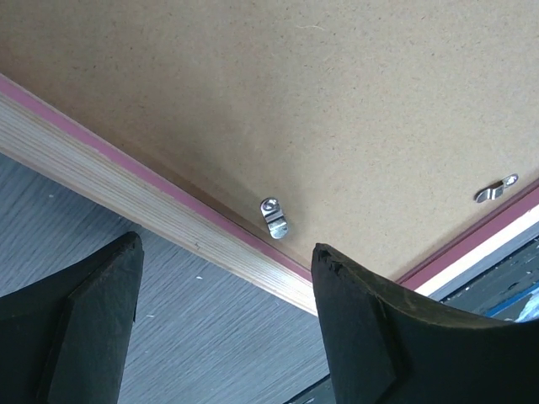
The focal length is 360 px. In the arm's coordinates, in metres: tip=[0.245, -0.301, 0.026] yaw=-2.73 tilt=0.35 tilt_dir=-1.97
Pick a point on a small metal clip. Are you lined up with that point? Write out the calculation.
Small metal clip: pixel (492, 191)
Where the gripper would land: (227, 247)
Gap right in the picture: about 0.143 m
Gap up in the picture: about -0.002 m
Picture right, in the arm's axes = (cos(yaw), sin(yaw)) = (cos(-2.73), sin(-2.73)) = (-0.916, -0.400)
Picture up, in the arm's axes = (-sin(yaw), cos(yaw)) = (0.400, -0.916)
Move = gap right * picture right + gap up * picture up = 0.143 * (-0.916, -0.400) + (-0.002) * (0.400, -0.916) = (-0.132, -0.055) m
Goal = tip + move = (0.245, -0.301) + (-0.132, -0.055) = (0.113, -0.356) m
Length of the move = sqrt((-0.132)^2 + (-0.055)^2) = 0.143 m
Lined up (within 0.02 m)? 0.143 >= 0.02, so no
